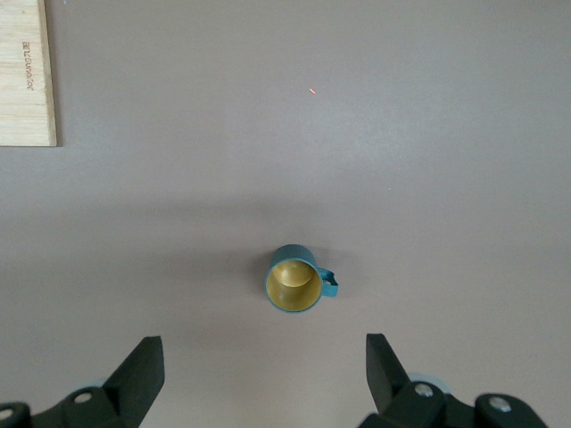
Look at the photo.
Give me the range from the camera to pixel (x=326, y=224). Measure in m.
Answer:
~0.559 m
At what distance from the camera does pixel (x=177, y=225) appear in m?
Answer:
~0.569 m
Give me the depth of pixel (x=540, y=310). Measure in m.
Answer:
~0.567 m
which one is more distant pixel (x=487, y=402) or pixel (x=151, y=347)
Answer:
Pixel (x=151, y=347)
